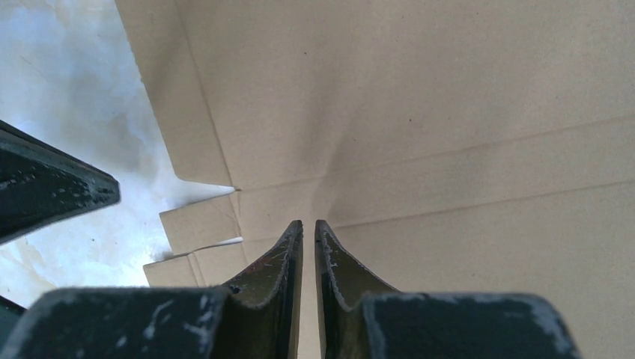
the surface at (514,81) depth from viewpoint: 144 mm
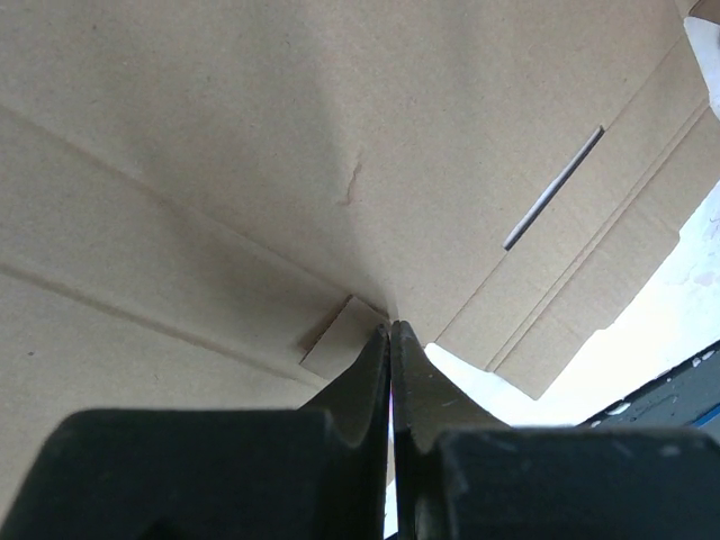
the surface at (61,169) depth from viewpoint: 99 mm
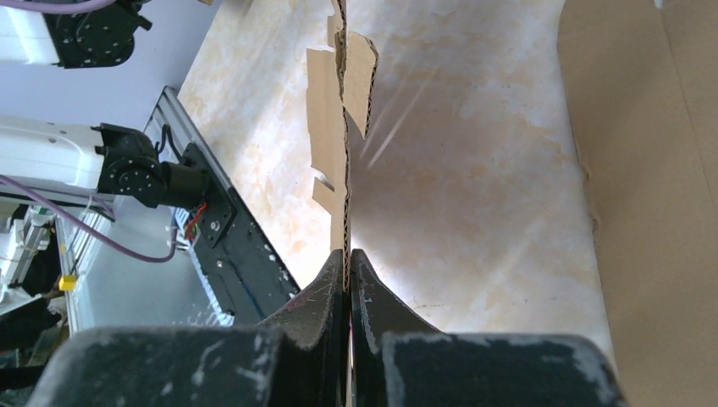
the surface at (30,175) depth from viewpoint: 394 mm
